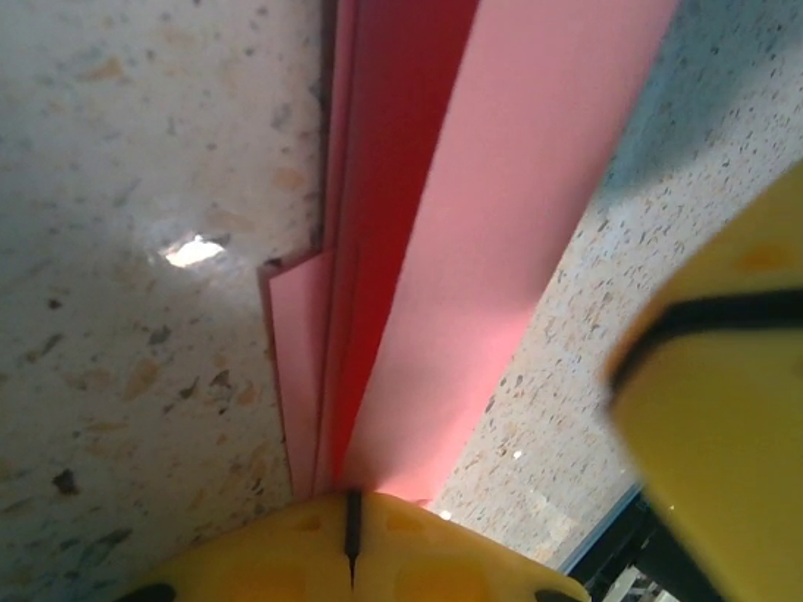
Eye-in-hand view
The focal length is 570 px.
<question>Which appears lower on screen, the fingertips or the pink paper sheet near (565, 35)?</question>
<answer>the fingertips</answer>
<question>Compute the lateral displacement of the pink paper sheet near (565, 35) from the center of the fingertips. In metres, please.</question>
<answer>right: 0.017 metres</answer>
